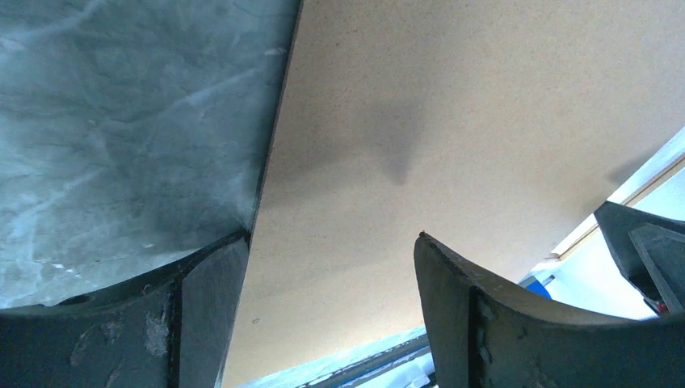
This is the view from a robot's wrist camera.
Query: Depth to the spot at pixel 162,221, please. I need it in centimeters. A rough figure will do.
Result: Somewhere near 12 cm.
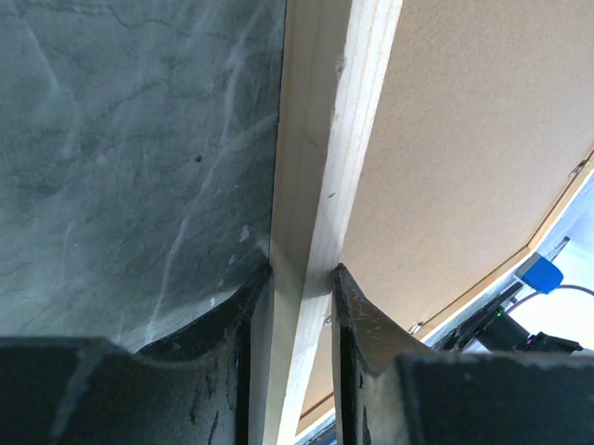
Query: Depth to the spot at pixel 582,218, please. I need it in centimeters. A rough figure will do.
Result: Somewhere near 72 cm.
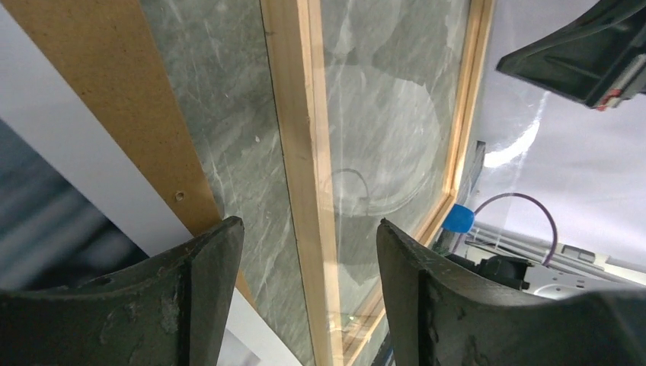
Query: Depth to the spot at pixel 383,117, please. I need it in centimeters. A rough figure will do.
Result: Somewhere near 26 cm.
